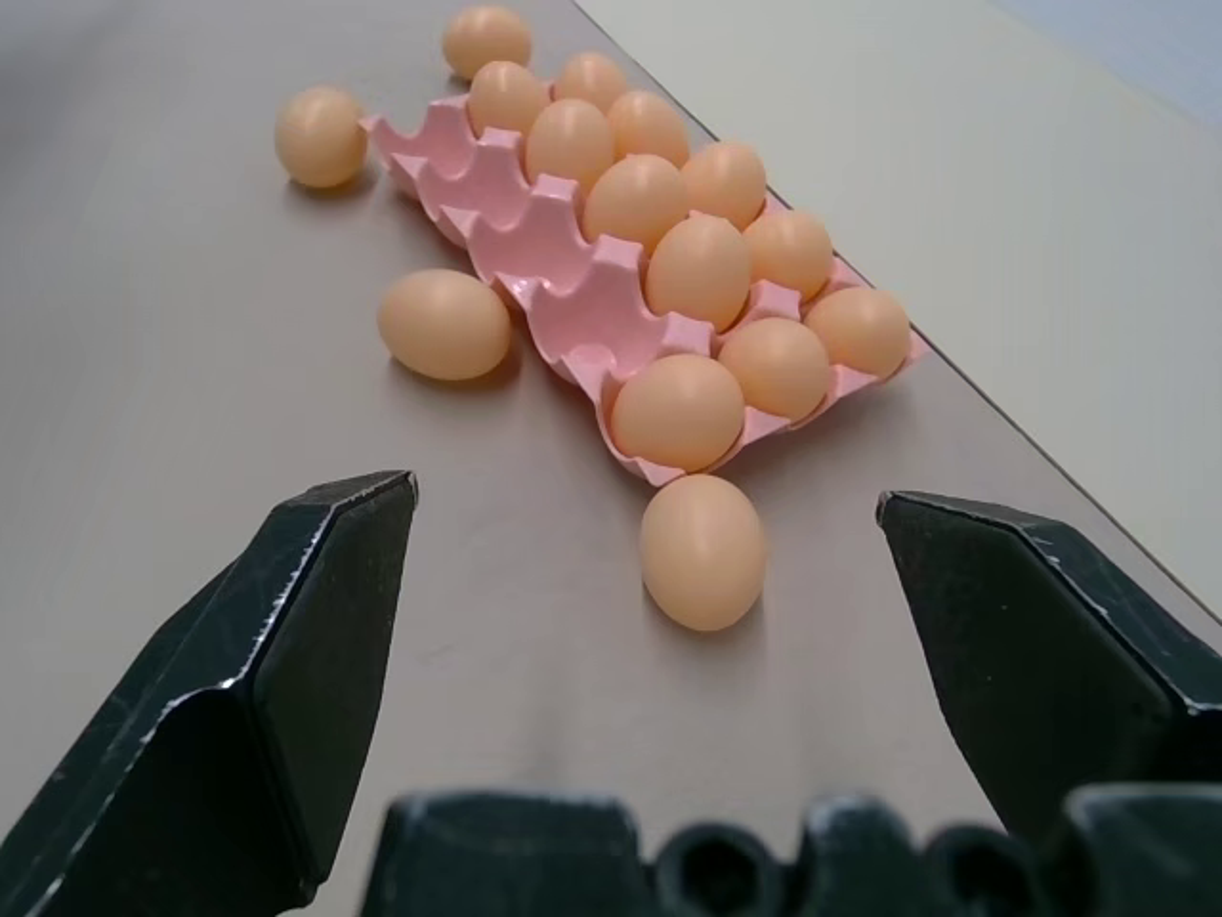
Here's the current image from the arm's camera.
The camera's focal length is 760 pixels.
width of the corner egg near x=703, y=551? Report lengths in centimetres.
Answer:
3.7 cm
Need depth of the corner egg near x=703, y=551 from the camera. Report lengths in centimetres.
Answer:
21.3 cm
